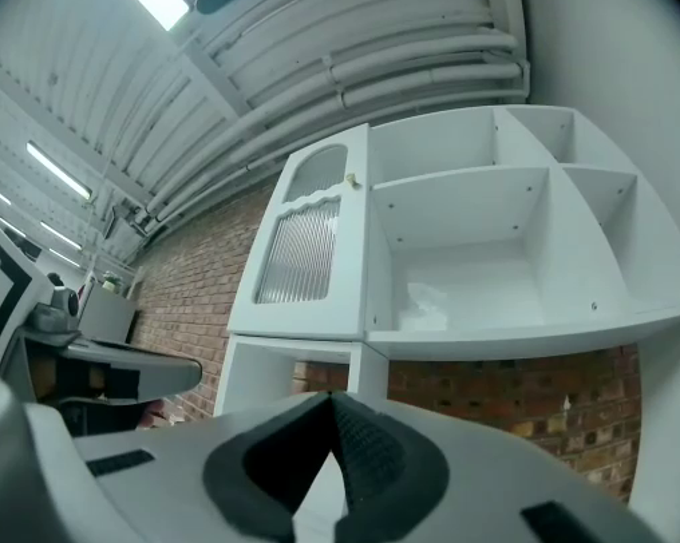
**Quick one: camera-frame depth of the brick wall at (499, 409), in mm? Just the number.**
336

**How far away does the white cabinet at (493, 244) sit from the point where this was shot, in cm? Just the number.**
48.1

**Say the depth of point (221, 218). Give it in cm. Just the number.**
145.6

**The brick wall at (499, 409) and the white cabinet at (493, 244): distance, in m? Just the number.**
0.420

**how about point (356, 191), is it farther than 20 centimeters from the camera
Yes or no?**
Yes.

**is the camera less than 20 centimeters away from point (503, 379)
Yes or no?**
No.

